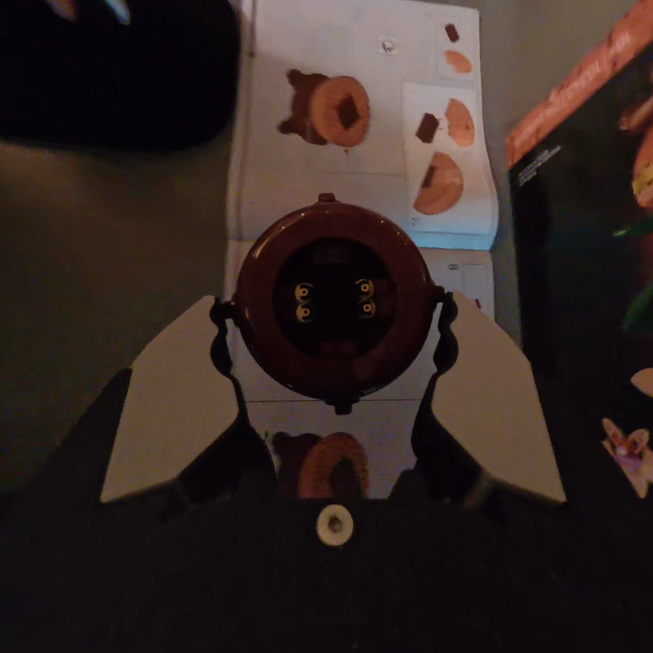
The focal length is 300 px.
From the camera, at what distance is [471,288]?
200mm

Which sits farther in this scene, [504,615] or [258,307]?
[258,307]

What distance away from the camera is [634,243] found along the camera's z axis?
0.421 ft

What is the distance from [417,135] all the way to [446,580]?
0.793 feet

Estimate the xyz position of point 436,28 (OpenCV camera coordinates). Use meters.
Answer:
(0.084, -0.227, 0.217)

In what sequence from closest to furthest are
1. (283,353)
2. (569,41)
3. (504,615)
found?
(504,615), (283,353), (569,41)

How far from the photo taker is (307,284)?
12.1 centimetres

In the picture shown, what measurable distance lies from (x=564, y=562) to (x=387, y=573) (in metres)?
0.029

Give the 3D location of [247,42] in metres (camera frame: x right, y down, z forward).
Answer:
(-0.054, -0.199, 0.205)

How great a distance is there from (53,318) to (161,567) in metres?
0.195

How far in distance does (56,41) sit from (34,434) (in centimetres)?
22.8

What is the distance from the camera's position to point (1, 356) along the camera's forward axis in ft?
0.588

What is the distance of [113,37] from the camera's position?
0.596 feet

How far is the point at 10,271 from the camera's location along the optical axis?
0.183m

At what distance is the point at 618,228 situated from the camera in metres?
0.134

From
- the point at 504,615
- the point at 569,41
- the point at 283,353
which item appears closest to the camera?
the point at 504,615

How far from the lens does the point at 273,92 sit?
0.203 metres

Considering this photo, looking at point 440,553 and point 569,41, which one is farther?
point 569,41

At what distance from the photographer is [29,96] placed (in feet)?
0.572

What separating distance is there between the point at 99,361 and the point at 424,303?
185mm

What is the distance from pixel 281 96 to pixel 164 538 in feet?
0.805

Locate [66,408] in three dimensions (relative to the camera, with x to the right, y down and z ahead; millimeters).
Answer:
(-146, 45, 179)
